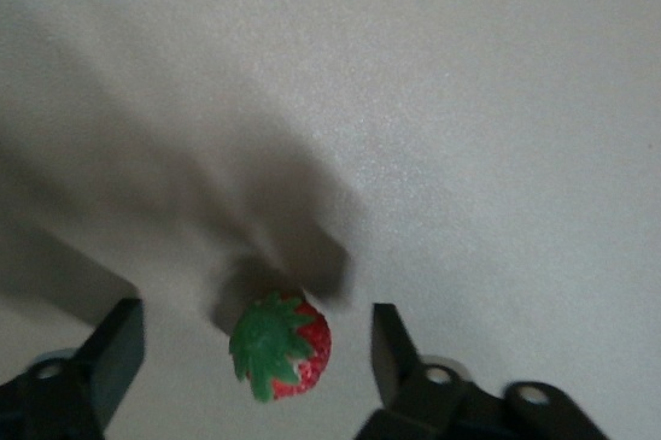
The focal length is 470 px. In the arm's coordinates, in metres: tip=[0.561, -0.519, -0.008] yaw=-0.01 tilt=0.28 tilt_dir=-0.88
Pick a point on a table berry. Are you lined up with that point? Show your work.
Table berry: pixel (281, 346)
Where the gripper would land: (257, 336)
Error right in the picture: about 0.004 m
Error up in the picture: about 0.018 m (as if seen from straight overhead; perspective puts the point's pixel below the landing spot)
Picture right, in the arm's axes = (cos(yaw), sin(yaw)) = (cos(-0.01), sin(-0.01)) = (1.000, -0.010)
Picture up, in the arm's axes = (-sin(yaw), cos(yaw)) = (0.010, 1.000)
Move = error right * picture right + error up * picture up = 0.004 * (1.000, -0.010) + 0.018 * (0.010, 1.000) = (0.004, 0.018) m
Goal = tip + move = (0.561, -0.519) + (0.004, 0.018) = (0.565, -0.501) m
Distance to move = sqrt(0.004^2 + 0.018^2) = 0.018 m
Lined up (within 0.02 m)? 0.018 < 0.02, so yes
